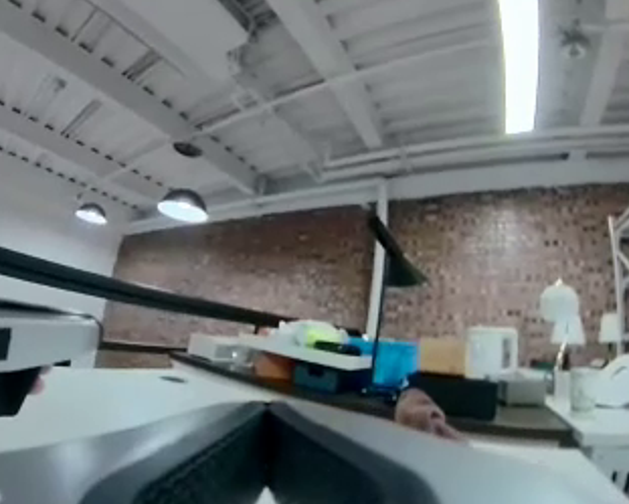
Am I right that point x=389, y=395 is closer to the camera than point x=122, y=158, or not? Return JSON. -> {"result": true}
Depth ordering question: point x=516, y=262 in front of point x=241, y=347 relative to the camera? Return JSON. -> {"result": false}
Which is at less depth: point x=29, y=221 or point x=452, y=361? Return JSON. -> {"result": "point x=452, y=361"}
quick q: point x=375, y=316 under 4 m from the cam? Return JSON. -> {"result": true}
